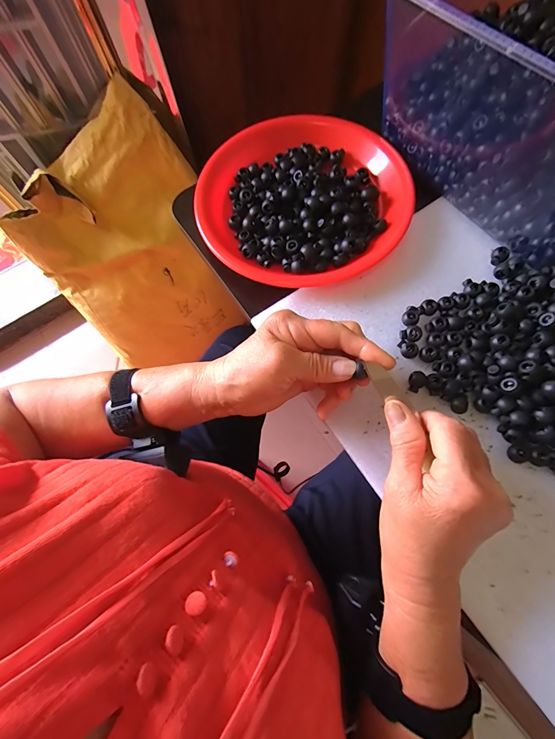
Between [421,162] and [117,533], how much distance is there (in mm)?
453

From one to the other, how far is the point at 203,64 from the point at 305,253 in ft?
2.27

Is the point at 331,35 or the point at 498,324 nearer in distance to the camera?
the point at 498,324

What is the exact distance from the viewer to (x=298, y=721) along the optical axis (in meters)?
0.19

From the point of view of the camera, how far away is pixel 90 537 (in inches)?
7.81

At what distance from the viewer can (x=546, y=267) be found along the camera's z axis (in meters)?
0.32

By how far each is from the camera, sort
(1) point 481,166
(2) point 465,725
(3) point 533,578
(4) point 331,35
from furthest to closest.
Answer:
(4) point 331,35, (1) point 481,166, (3) point 533,578, (2) point 465,725

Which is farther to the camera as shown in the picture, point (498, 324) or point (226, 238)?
point (226, 238)

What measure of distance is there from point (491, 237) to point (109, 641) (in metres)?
0.45

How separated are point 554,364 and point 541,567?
0.541 feet

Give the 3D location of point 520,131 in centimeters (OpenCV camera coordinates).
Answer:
(21.9, -21.4, 30.2)

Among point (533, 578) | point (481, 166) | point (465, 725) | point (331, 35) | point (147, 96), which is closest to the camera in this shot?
point (465, 725)

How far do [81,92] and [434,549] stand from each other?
1.05 metres

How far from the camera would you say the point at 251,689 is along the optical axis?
18.2 cm

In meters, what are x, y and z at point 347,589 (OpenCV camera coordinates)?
(0.062, 0.197, 0.299)

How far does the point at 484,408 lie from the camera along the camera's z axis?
0.29 metres

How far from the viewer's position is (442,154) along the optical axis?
1.124 feet

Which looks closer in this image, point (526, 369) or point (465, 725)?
point (465, 725)

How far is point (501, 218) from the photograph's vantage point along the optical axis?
33.0 cm

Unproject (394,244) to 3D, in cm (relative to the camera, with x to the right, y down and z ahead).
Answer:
(11.7, -12.6, 33.6)

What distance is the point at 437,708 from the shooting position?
22.2cm

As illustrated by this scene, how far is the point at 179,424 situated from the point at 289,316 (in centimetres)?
14.4

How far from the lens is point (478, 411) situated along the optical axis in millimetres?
302
